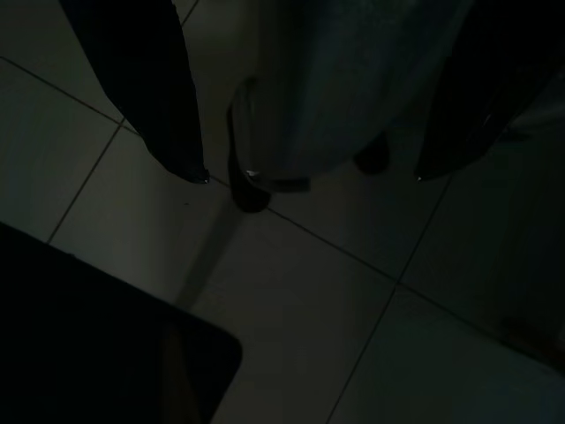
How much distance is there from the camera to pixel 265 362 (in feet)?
2.093

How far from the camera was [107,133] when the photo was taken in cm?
58.5

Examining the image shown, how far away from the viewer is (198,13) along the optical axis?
60.9cm

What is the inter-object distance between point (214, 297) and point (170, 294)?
0.244 ft

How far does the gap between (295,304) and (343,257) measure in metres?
0.125

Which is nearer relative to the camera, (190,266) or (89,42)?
(89,42)

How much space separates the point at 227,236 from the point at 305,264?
153mm

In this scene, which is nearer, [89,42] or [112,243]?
[89,42]

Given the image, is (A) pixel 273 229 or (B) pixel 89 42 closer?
(B) pixel 89 42

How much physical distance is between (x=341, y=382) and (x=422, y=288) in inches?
9.33

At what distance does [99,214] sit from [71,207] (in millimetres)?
46

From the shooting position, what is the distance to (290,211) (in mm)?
640

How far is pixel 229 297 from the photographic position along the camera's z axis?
62.5cm

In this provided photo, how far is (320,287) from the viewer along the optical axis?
65.1 centimetres

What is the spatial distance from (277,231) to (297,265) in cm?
7.3

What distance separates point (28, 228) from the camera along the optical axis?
1.851ft

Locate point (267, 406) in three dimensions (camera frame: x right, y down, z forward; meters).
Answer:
(-0.028, 0.347, 0.640)

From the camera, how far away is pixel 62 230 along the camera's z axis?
0.575 m

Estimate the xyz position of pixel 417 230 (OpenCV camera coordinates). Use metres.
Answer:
(0.261, 0.023, 0.674)

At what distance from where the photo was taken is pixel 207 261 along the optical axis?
620mm

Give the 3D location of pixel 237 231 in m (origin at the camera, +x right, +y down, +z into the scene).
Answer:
(-0.079, 0.024, 0.628)
